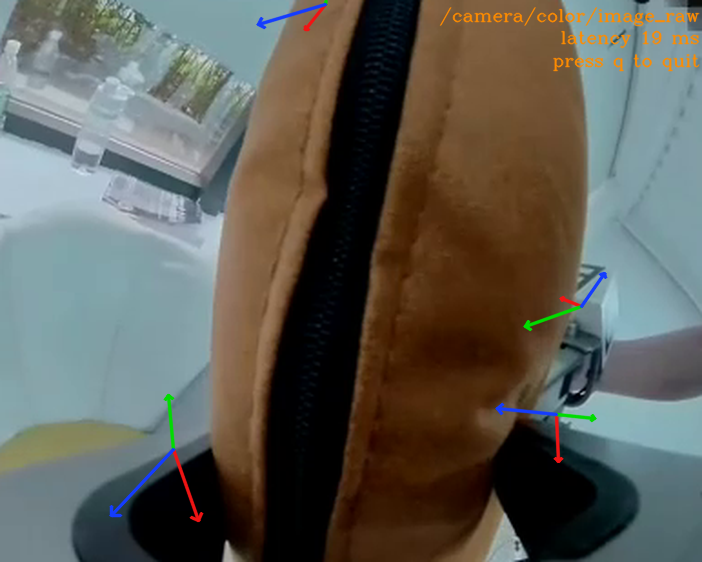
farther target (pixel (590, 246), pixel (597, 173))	Pixel (590, 246).
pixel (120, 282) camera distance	0.401 metres.
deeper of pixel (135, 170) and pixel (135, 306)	Pixel (135, 170).
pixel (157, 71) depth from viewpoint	0.620 metres.
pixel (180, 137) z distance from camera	0.792 metres.
